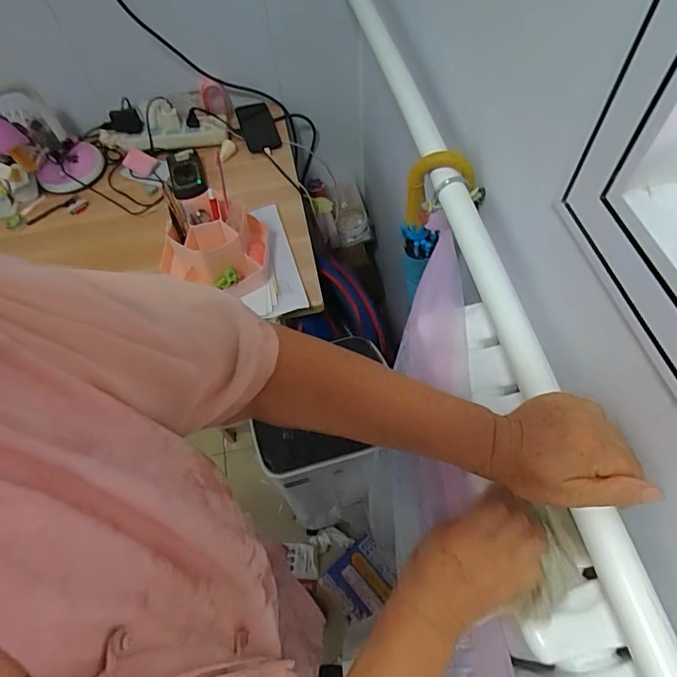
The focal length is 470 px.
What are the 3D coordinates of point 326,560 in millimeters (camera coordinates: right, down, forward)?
(-33, 601, 1274)

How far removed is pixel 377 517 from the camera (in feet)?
3.019

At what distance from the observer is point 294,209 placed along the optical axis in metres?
0.962

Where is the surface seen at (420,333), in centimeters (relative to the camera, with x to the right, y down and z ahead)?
(9.4, -0.6, 54.4)

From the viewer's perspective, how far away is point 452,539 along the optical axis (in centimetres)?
36.6

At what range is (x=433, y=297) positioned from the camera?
1.838 ft

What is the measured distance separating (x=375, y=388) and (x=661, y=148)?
24.5 cm

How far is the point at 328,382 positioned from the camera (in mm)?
363

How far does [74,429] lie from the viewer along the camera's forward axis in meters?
0.243

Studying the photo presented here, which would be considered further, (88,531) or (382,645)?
(382,645)

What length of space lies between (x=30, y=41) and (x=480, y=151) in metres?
1.058

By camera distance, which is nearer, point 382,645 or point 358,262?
point 382,645

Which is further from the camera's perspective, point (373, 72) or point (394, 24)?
point (373, 72)

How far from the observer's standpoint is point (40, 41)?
100.3 cm

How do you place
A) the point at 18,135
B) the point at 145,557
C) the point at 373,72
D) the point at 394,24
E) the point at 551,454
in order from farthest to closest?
1. the point at 373,72
2. the point at 394,24
3. the point at 18,135
4. the point at 551,454
5. the point at 145,557

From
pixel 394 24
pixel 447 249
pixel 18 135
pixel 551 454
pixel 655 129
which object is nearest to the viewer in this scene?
pixel 655 129

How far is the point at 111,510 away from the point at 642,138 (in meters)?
0.372

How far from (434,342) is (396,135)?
1.044m

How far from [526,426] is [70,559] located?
12.30 inches

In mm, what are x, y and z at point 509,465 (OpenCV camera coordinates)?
(131, 98, 362)

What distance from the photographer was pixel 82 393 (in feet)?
0.798

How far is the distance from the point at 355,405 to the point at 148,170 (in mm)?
916

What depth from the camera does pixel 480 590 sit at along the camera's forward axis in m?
0.357
